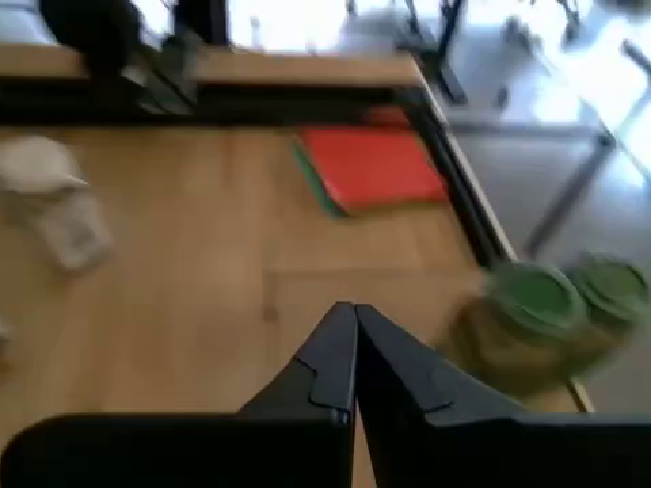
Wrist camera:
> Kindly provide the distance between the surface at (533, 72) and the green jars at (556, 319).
270.8 cm
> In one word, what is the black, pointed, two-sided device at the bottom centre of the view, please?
Gripper
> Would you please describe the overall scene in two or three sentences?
A dark gripper points over a wooden table, with a flat red item near the far side and two green-topped containers at the right. A pale object sits at the left, and a shiny grey floor is visible beyond the table. The picture is rather blurry.
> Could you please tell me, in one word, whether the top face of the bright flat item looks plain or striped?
Plain
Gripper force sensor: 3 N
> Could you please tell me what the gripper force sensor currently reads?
It reads 3 N.
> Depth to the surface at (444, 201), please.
47.0 cm
